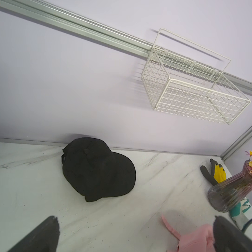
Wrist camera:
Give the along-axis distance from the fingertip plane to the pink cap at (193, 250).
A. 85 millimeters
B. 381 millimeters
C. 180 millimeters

C.

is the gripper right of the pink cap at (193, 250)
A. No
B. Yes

A.

